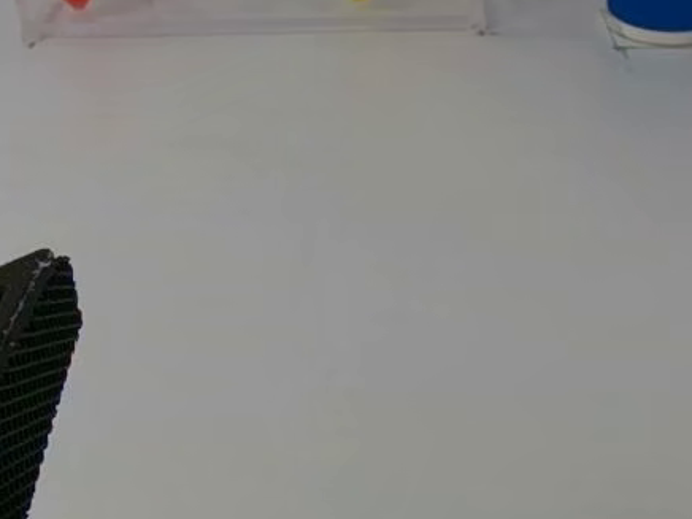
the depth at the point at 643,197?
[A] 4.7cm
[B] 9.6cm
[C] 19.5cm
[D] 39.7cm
[D]
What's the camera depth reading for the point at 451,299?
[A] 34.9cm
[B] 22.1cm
[A]
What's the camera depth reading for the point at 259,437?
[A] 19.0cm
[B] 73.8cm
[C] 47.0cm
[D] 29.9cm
[D]
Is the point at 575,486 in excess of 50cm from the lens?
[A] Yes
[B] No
[B]
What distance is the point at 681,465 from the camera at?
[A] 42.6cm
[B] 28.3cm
[B]
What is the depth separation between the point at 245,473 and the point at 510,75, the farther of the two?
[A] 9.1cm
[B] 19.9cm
[B]
